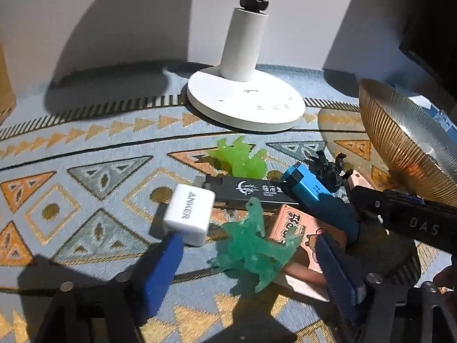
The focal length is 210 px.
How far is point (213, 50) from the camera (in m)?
0.294
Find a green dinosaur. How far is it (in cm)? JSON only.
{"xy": [255, 253], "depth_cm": 11.6}
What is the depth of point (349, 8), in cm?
27.6
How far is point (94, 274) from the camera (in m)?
0.099
